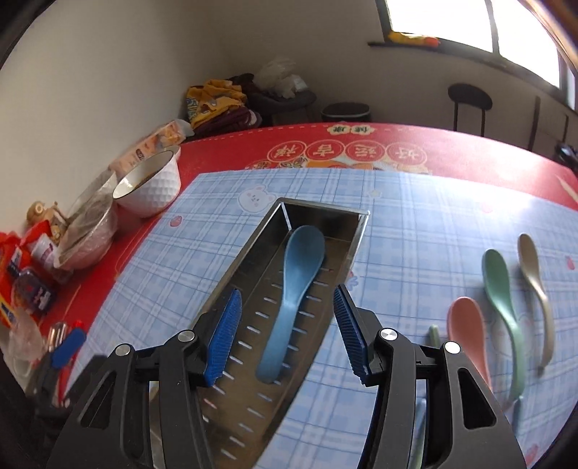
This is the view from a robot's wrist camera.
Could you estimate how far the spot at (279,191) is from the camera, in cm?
31.4 cm.
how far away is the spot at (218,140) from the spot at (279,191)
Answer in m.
0.356 m.
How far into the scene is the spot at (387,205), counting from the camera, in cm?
24.7 cm.
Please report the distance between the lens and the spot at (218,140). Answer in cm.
54.9 cm.
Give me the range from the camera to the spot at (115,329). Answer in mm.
212 mm.
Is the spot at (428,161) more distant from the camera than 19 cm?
Yes.
